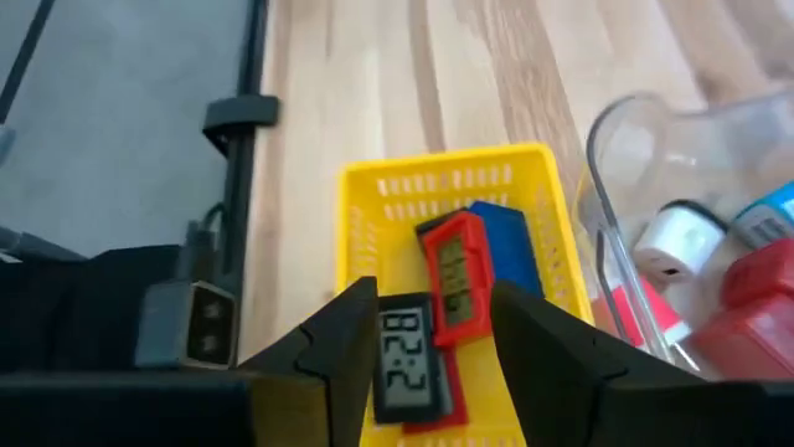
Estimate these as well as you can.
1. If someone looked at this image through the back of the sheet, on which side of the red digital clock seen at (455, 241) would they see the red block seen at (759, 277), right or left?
Left.
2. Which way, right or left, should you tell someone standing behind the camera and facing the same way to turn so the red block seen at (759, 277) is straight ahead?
Right.
